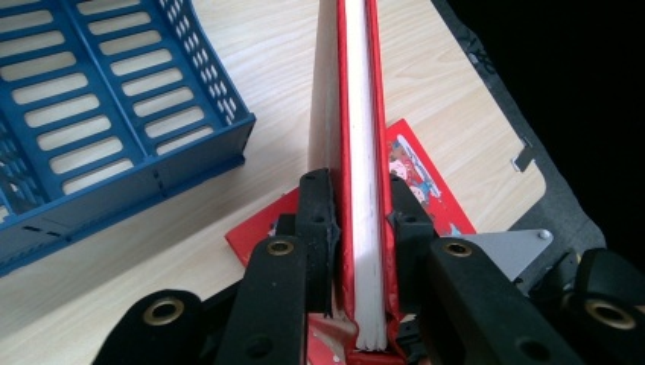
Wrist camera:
Prompt: For this image, determine the depth of the spot at (90, 110). [metres] Answer in a sentence.
Response: The distance between the camera and the spot at (90, 110) comes out to 0.304 metres.

Prompt: Tell me the distance between the camera and the spot at (449, 203). [metres] Answer in a sentence.
Response: From the viewpoint of this photo, the spot at (449, 203) is 0.387 metres away.

Prompt: Camera-to-spot at (149, 227) range in metres? Answer in a sentence.
Response: The spot at (149, 227) appears at a camera distance of 0.301 metres.

Prompt: Along the optical axis, what's the offset from the spot at (329, 215) to the spot at (70, 60) in metres? Answer in a sentence.
Response: Along the optical axis, the spot at (70, 60) lies beyond the spot at (329, 215) by 0.224 metres.

Prompt: The spot at (90, 110) to the spot at (449, 203), how far in metres? Answer in a sentence.
Response: The spot at (90, 110) and the spot at (449, 203) are 0.386 metres apart.

Prompt: Estimate how far from the lens the spot at (222, 34) is. [metres] Tell me briefly.
Response: The scene depth at the spot at (222, 34) is 0.374 metres.

Prompt: How long would a straight line from the spot at (222, 34) to the spot at (149, 227) be in metres? Answer in a sentence.
Response: Between the spot at (222, 34) and the spot at (149, 227), the distance is 0.227 metres.

Prompt: Calculate the distance from the spot at (70, 60) to the spot at (329, 215). [metres] Answer in a sentence.
Response: A string stretched from the spot at (70, 60) to the spot at (329, 215) would measure 0.351 metres.

